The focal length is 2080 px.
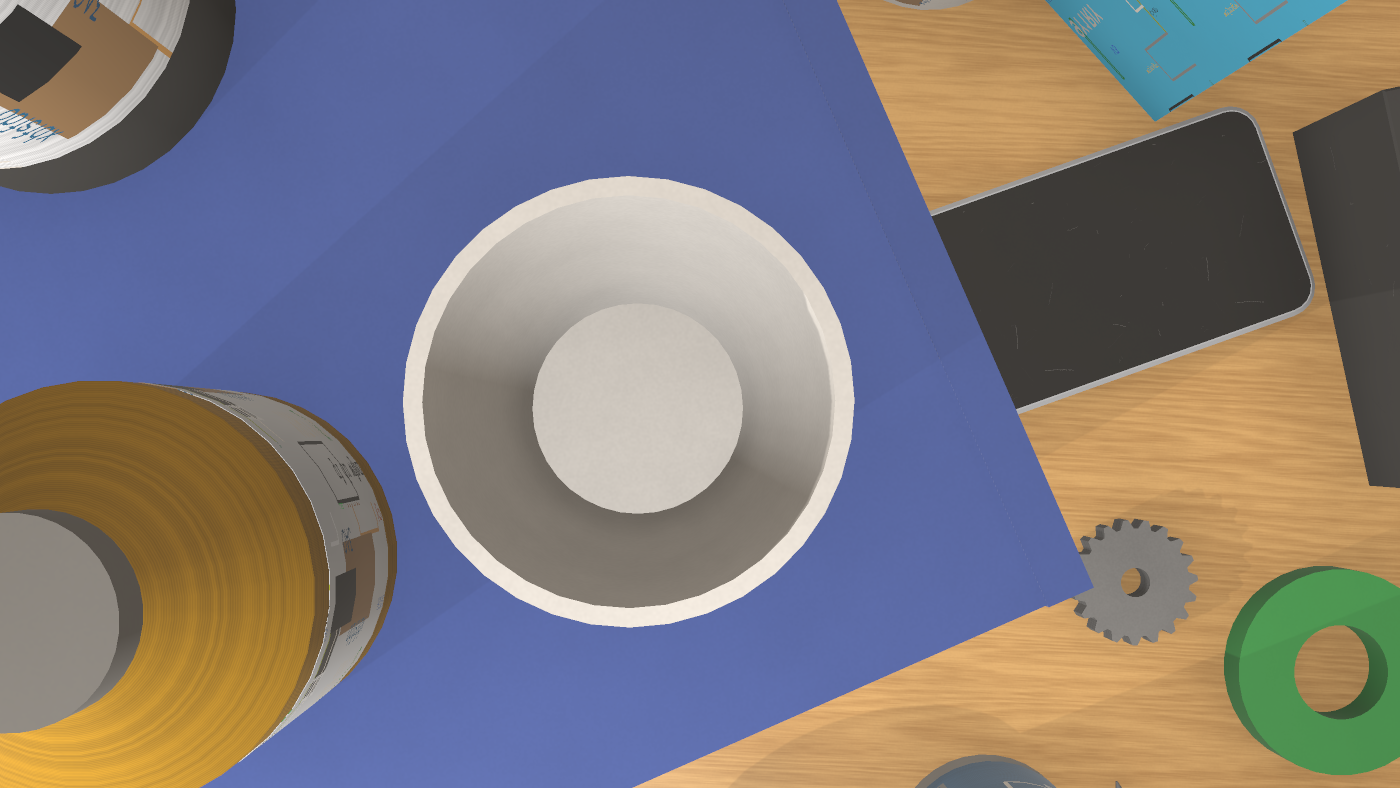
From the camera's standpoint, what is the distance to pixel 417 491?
0.430 metres

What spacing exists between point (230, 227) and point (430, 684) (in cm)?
10.3

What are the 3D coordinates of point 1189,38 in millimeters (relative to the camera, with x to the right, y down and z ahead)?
(150, -109, 637)

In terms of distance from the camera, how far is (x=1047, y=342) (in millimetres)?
718

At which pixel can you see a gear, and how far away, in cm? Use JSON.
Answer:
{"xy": [1153, 590], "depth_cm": 71.2}

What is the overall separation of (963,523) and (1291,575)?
325 mm

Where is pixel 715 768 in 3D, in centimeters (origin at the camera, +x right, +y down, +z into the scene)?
(0.5, 13.0, 72.2)

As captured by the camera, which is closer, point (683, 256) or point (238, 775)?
point (683, 256)

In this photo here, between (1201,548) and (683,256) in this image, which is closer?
(683,256)

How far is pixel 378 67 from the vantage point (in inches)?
16.97

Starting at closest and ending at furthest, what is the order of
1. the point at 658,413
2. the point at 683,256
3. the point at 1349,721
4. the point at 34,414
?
the point at 34,414 < the point at 683,256 < the point at 658,413 < the point at 1349,721

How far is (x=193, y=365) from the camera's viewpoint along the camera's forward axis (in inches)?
16.90

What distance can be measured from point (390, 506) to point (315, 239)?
0.057m

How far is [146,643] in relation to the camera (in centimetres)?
30.2

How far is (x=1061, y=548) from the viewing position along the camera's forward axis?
431 mm

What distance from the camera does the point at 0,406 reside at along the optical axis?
0.327 m

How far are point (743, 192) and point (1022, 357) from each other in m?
0.305

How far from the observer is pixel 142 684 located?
30.4cm
